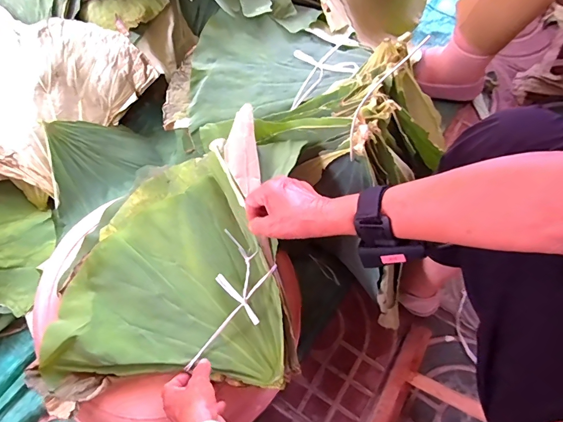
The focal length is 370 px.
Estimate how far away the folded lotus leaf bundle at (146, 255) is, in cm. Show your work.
Endpoints: (40, 344), (283, 344)
True size ≈ 35.2 cm
Size in the image = 283 − 40 = 243 px
Depth = focal length × true size / size in the image = 370 × 35.2 / 243 = 53.6 cm
